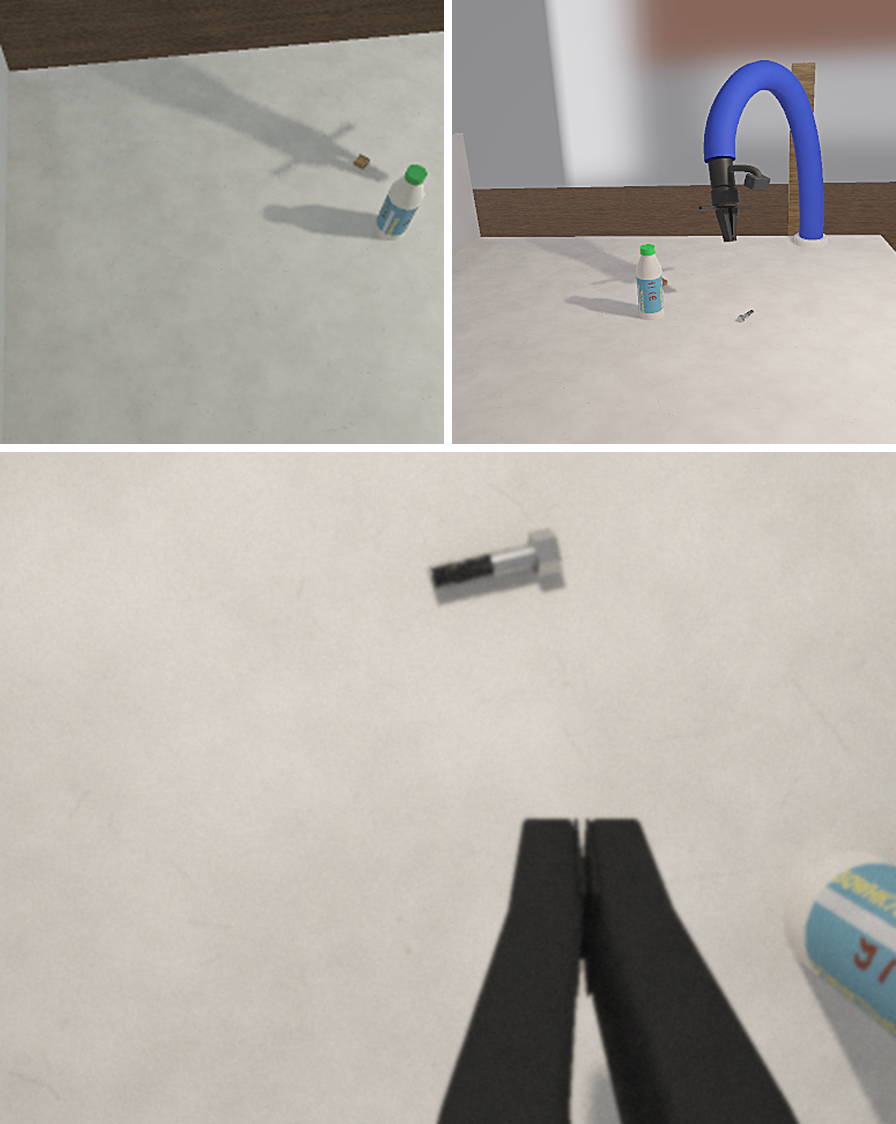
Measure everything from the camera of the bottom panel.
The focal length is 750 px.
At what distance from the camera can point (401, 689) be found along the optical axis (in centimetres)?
25.2

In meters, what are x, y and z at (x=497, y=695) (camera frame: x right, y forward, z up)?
(0.017, 0.255, 0.032)

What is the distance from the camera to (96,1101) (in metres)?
0.274

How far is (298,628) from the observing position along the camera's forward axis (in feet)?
0.803

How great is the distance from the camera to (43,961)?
10.28 inches

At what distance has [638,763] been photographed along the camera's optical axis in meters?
0.265

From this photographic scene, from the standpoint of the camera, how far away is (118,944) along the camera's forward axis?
0.861ft

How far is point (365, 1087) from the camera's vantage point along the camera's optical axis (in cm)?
28.2

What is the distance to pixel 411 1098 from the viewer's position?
0.285m

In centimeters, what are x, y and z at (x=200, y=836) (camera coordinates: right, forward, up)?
(-8.0, 25.7, -1.6)

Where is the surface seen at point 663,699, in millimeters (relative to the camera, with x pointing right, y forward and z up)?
(77, 261, 32)

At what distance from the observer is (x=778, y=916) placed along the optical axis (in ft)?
0.932
